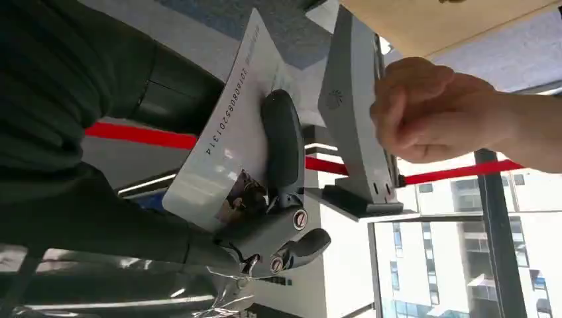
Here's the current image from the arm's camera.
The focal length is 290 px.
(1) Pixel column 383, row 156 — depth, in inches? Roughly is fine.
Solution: Looks like 52 in.
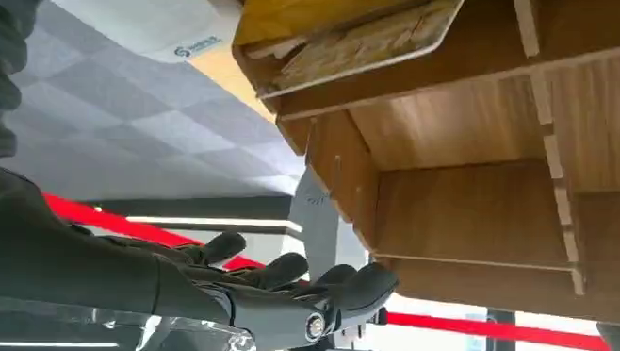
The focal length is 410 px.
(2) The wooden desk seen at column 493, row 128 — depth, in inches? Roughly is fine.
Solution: Looks like 8 in.
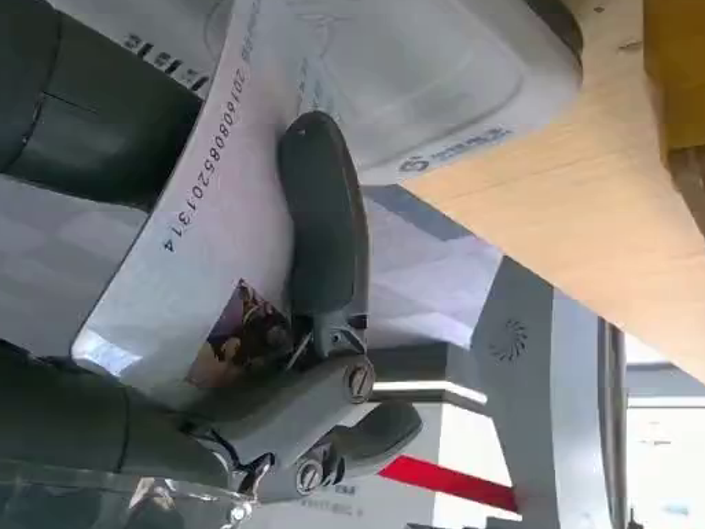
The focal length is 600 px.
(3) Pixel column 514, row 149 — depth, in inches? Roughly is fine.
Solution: Looks like 9 in.
